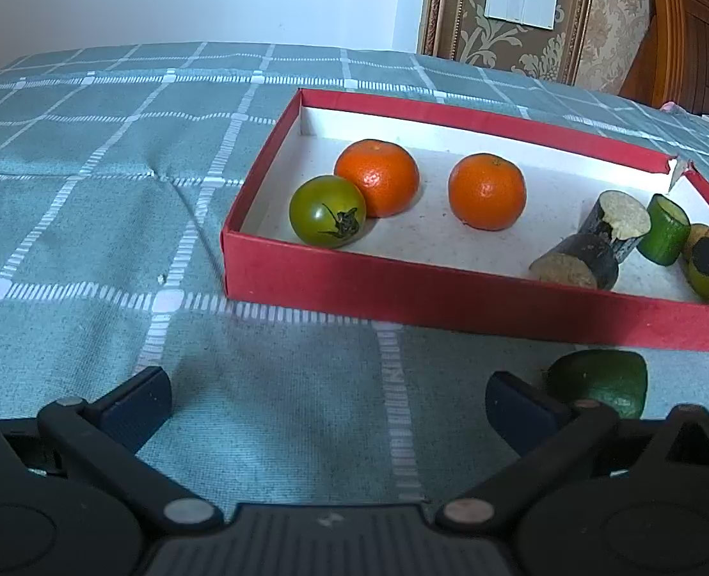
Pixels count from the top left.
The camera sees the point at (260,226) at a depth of 23 cm.
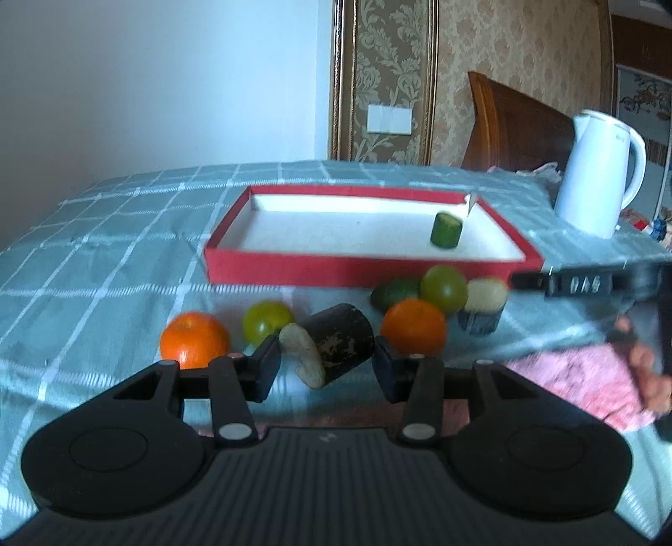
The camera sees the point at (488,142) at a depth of 105 cm.
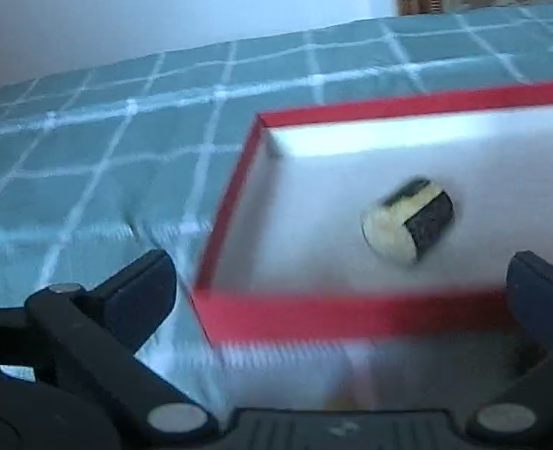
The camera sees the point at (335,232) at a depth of 32 cm.
